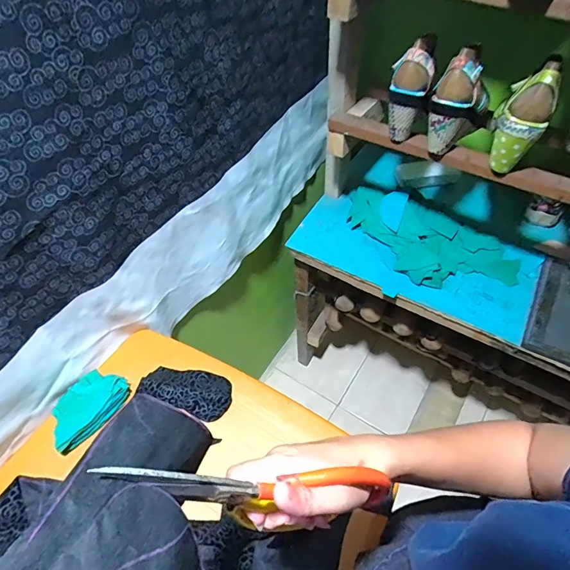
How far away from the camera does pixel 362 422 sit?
127.0cm

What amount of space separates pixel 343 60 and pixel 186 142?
0.332 meters

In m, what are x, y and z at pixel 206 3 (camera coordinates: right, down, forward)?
(-0.094, -0.337, 0.493)

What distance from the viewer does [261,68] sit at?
24.85 inches

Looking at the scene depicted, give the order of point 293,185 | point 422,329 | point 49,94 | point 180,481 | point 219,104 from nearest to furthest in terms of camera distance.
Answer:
1. point 180,481
2. point 49,94
3. point 219,104
4. point 293,185
5. point 422,329

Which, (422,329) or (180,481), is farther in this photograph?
(422,329)

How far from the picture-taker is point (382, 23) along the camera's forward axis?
1.966 feet

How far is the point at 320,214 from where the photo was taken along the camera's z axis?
37.49 inches

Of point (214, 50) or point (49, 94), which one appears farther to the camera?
point (214, 50)

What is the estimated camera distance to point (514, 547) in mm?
232

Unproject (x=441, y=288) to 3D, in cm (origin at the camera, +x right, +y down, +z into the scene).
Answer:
(32.0, 0.7, 84.1)

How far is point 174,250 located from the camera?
0.668m

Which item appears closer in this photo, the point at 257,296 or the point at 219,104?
the point at 219,104

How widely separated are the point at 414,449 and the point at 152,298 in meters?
0.478

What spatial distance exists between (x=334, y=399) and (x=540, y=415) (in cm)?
57.0

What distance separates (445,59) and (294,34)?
0.239 m

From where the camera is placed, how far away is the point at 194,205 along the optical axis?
0.644 m

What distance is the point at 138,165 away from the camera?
52.3 cm

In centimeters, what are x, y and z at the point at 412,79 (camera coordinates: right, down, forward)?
(19.6, -31.5, 63.2)

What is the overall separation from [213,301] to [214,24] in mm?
622

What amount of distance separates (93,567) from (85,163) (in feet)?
1.288

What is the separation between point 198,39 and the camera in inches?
19.88

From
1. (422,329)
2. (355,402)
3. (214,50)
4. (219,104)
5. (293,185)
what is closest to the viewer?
(214,50)
